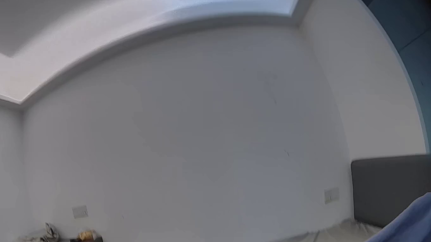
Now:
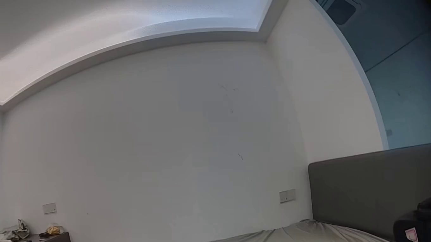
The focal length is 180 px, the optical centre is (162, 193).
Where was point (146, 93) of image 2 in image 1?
[182, 83]
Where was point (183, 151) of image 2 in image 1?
[227, 147]
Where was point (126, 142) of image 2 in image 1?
[163, 139]
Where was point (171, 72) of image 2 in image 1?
[206, 60]
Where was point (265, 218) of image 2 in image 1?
[310, 218]
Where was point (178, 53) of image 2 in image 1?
[210, 39]
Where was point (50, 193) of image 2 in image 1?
[79, 195]
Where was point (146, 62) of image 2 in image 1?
[177, 50]
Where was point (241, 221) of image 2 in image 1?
[286, 222]
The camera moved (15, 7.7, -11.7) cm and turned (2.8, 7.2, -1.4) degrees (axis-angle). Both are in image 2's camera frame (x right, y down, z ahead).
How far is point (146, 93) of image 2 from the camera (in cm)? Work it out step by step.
In image 1: (182, 83)
Lens distortion: too large to triangulate
Depth ≈ 141.1 cm
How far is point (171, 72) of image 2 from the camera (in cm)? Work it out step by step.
In image 1: (206, 60)
Lens distortion: too large to triangulate
Depth ≈ 138.1 cm
